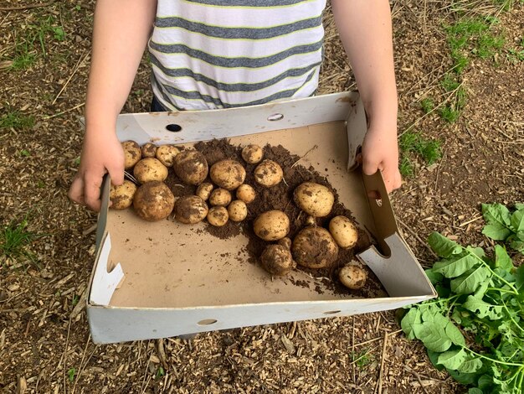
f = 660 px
Q1. open gripper how much for the potato at (314, 248) in centimeters? Leave out the unit.
A1. 7.3

Q2. Between the two, the green leaf at (455, 265) and the cardboard tray at (220, 268), which is the larger?
A2. cardboard tray

